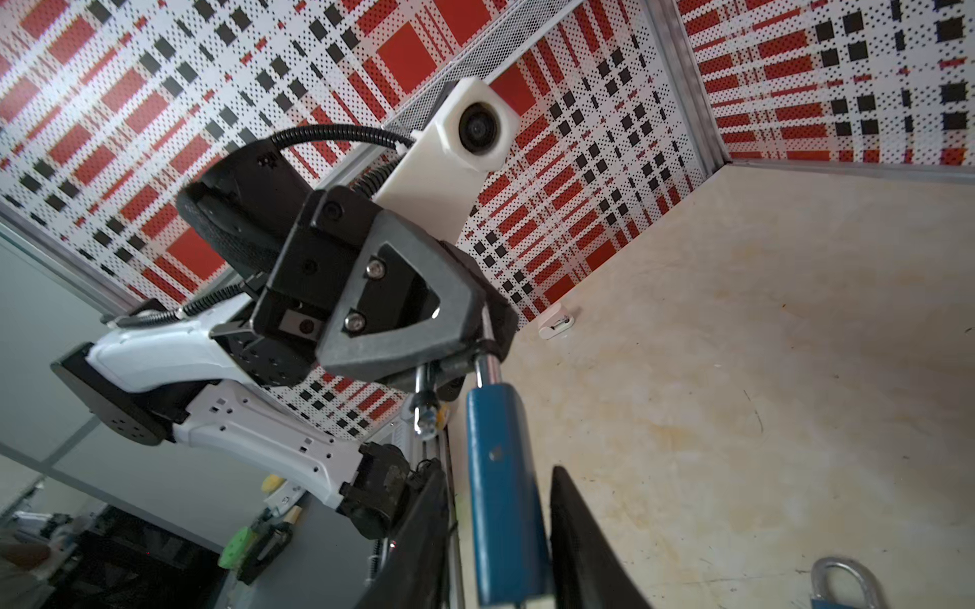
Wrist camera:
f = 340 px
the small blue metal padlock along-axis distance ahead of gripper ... 65 mm
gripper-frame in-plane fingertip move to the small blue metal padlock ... Right 254 mm, down 177 mm
